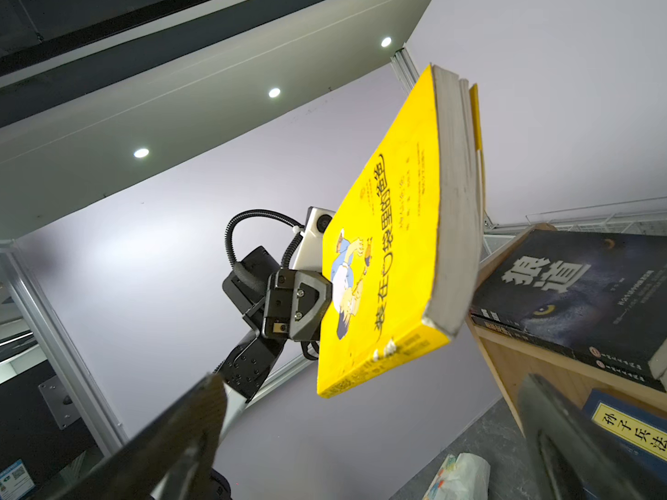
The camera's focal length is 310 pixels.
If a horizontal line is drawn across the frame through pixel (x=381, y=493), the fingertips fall above it.
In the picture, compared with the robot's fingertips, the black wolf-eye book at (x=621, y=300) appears higher.
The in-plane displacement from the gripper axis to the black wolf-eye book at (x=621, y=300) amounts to 214 millimeters to the right and 90 millimeters down.
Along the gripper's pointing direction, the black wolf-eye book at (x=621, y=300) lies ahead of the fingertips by 138 millimeters.
